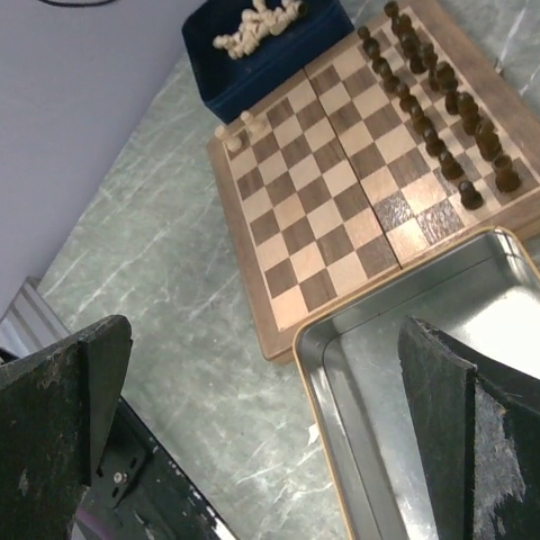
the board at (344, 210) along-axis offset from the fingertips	9 inches
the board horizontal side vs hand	right
